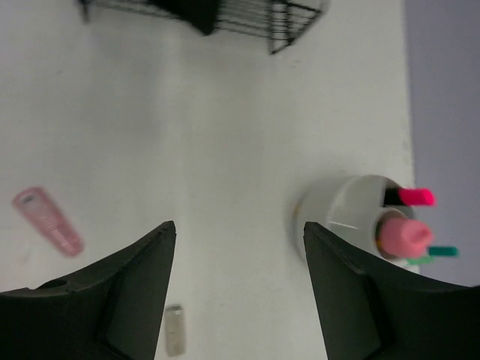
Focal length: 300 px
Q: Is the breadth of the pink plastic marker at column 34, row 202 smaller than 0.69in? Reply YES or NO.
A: NO
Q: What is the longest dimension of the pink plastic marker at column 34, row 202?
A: ~3.4in
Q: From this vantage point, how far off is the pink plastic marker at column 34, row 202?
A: ~12.2in
